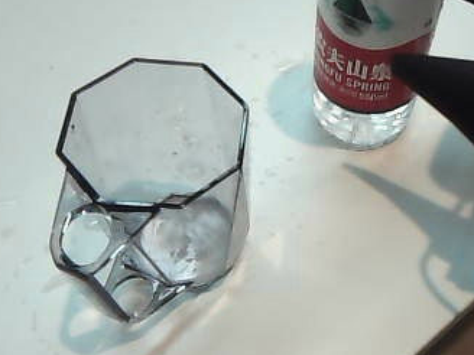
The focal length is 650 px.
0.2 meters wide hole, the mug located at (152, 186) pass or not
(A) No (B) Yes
B
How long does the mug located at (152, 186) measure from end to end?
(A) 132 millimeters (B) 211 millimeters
A
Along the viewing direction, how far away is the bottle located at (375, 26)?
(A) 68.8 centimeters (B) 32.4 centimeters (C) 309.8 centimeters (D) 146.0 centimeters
B
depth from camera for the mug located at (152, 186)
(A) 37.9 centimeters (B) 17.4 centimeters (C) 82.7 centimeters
A
